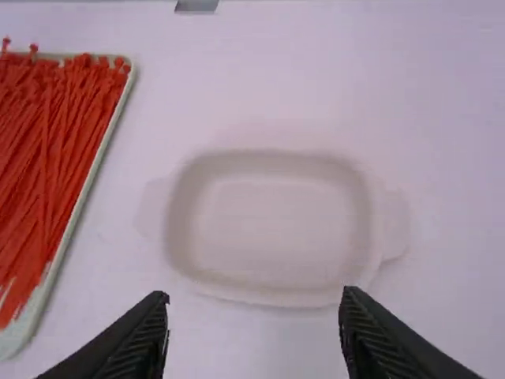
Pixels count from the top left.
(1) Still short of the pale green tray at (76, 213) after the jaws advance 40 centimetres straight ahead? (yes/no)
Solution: No
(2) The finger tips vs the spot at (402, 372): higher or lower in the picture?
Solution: Higher
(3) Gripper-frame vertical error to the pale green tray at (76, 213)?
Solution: 9.1 centimetres down
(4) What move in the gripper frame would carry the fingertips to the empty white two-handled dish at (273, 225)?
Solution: 1.8 centimetres right, 9.0 centimetres down and 19.2 centimetres forward
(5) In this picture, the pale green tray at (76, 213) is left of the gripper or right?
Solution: Left
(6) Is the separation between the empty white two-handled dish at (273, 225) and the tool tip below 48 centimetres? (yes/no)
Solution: Yes
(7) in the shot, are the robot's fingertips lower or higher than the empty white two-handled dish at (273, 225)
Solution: Lower
